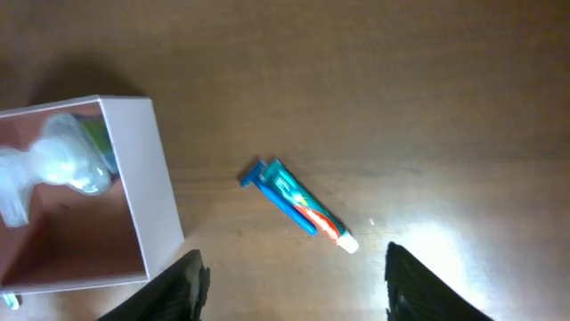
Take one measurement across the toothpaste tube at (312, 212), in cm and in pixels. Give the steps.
True size: about 15.1 cm
Opposite edges: (266, 166), (352, 252)
Size in pixels = sqrt((352 - 266)^2 + (252 - 166)^2) = 122 px
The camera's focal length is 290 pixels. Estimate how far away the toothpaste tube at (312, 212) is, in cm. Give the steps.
Distance = focal length * true size / size in pixels = 290 * 15.1 / 122 = 35.9 cm
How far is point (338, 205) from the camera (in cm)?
36.7
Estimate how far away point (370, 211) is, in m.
0.36
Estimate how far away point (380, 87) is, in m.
0.34
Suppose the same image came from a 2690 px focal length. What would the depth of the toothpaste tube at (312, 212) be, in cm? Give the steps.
Distance = focal length * true size / size in pixels = 2690 * 15.1 / 122 = 332.9 cm
